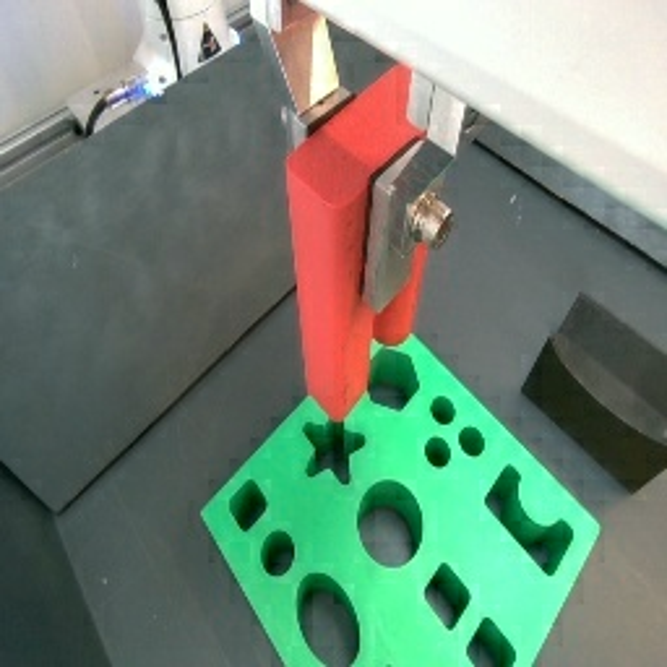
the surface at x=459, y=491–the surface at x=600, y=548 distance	13.9 centimetres
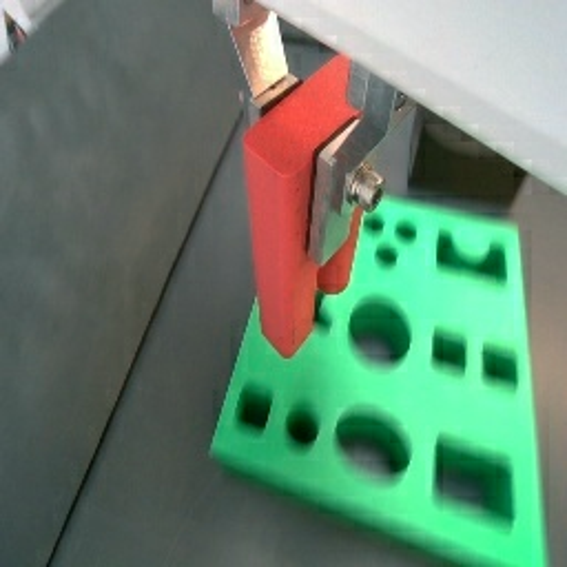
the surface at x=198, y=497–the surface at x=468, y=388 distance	22.8 centimetres
